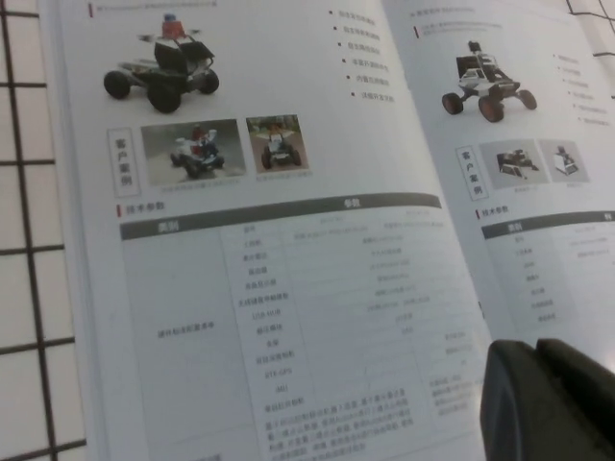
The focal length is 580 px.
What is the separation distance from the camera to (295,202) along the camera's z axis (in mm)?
304

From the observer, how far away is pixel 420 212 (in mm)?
340

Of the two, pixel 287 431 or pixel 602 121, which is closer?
pixel 287 431

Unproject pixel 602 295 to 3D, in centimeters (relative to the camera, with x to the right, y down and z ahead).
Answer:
(18.2, 3.5, 35.8)

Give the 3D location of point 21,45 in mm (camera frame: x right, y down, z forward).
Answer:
(-145, -99, 300)

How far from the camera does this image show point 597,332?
346 mm

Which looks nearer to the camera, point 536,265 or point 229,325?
point 229,325

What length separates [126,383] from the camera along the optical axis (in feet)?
0.804

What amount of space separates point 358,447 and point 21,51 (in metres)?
0.259

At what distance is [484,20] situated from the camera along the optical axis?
0.434 m

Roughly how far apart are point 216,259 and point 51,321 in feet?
0.250

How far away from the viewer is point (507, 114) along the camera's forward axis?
0.397 metres

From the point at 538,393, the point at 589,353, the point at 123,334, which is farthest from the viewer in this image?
the point at 589,353

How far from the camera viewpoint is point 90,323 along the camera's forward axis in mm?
254

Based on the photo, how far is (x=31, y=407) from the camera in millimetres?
242

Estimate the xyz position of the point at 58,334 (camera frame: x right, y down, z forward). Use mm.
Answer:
(-106, 42, 253)

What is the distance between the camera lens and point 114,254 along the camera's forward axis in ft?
0.867

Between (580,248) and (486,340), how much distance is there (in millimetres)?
103

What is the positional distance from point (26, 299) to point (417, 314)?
0.628 feet

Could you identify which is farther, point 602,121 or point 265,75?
point 602,121

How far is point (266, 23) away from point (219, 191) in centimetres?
12.1

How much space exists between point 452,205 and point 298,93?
11.6 cm

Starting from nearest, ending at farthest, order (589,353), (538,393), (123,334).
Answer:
(538,393) < (123,334) < (589,353)
